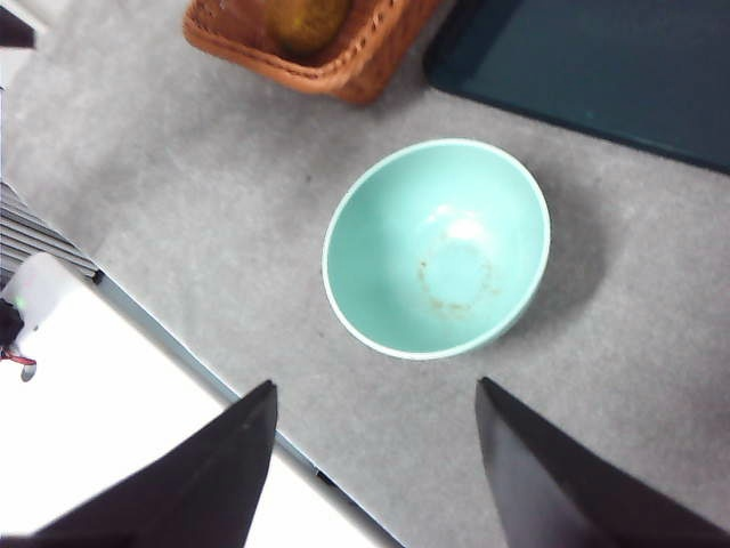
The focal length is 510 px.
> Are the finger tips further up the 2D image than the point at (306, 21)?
No
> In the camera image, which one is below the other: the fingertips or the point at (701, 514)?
The point at (701, 514)
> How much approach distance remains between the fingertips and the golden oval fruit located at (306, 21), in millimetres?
Approx. 327 millimetres
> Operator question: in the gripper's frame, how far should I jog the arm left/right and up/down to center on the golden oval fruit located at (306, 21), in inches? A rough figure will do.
Left 2 inches / up 4 inches
